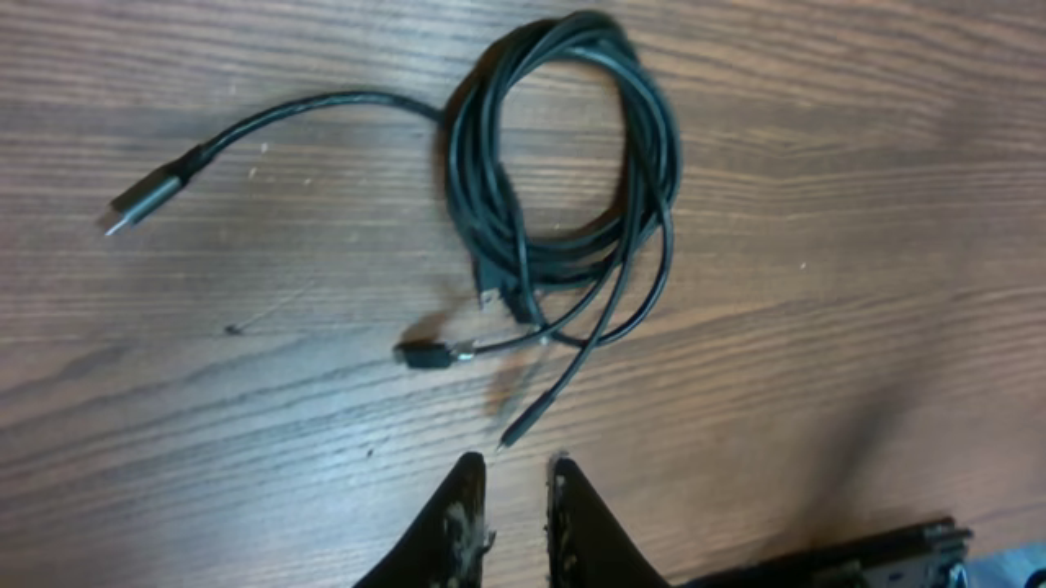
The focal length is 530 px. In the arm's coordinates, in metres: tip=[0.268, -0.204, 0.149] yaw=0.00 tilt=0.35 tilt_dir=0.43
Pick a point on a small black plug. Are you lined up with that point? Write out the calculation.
Small black plug: at (424, 351)
Where the gripper would land: (411, 265)
Gap right in the image: about 0.002 m
Gap up in the image: about -0.036 m
Image right, in the arm's axes = (cos(yaw), sin(yaw)) = (cos(0.00), sin(0.00)) = (1.000, 0.000)
Image up, in the arm's axes = (-sin(yaw), cos(yaw)) = (0.000, 1.000)
Move = gap right * image right + gap up * image up = 0.002 * (1.000, 0.000) + (-0.036) * (0.000, 1.000) = (0.002, -0.036) m
Target = tip + move = (0.268, -0.204) + (0.002, -0.036) = (0.270, -0.240) m
Length of the move = sqrt(0.002^2 + (-0.036)^2) = 0.036 m
Lined up (within 0.02 m)? 0.036 >= 0.02, so no
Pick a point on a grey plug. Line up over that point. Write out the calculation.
Grey plug: at (147, 196)
Where the gripper would land: (411, 265)
Gap right in the image: about -0.090 m
Gap up in the image: about 0.038 m
Image right, in the arm's axes = (cos(yaw), sin(yaw)) = (cos(0.00), sin(0.00)) = (1.000, 0.000)
Image up, in the arm's axes = (-sin(yaw), cos(yaw)) = (0.000, 1.000)
Move = gap right * image right + gap up * image up = -0.090 * (1.000, 0.000) + 0.038 * (0.000, 1.000) = (-0.090, 0.038) m
Target = tip + move = (0.268, -0.204) + (-0.090, 0.038) = (0.178, -0.166) m
Length of the move = sqrt((-0.090)^2 + 0.038^2) = 0.098 m
Lined up to begin with (within 0.02 m)? 0.098 >= 0.02, so no
